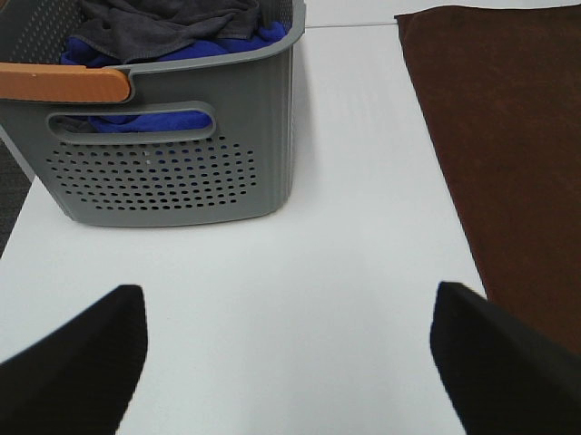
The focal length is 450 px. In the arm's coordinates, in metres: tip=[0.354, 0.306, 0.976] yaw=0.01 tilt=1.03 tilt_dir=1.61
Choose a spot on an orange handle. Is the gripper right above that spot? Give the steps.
Orange handle: at (64, 82)
Going straight down, the gripper lands: below the picture
Offset right in the picture ~ -0.148 m
Offset up in the picture ~ 0.190 m
Picture right, in the arm's axes = (cos(yaw), sin(yaw)) = (cos(0.01), sin(0.01)) = (1.000, 0.010)
Picture up, in the arm's axes = (-sin(yaw), cos(yaw)) = (-0.010, 1.000)
Move = offset right * picture right + offset up * picture up = -0.148 * (1.000, 0.010) + 0.190 * (-0.010, 1.000) = (-0.150, 0.189) m
Target = tip + move = (0.354, 0.306) + (-0.150, 0.189) = (0.204, 0.495) m
Length of the move = sqrt((-0.150)**2 + 0.189**2) = 0.241 m
Lined up (within 0.02 m)? 0.241 >= 0.02, so no
